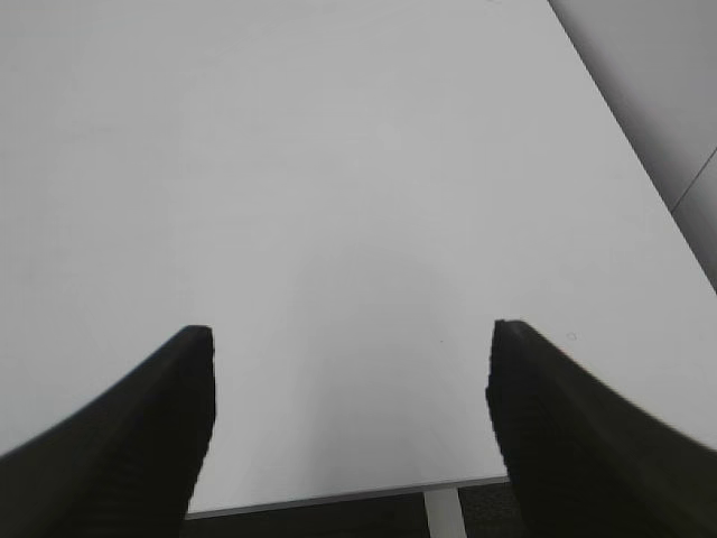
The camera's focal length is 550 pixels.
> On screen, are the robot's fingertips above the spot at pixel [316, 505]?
yes
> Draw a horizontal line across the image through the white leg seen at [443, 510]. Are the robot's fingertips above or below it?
above
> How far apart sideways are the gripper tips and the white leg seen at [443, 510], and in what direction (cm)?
5.6 centimeters right
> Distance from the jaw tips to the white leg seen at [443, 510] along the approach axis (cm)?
14.2 centimeters
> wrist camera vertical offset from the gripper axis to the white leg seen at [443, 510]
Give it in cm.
21.3 centimeters down
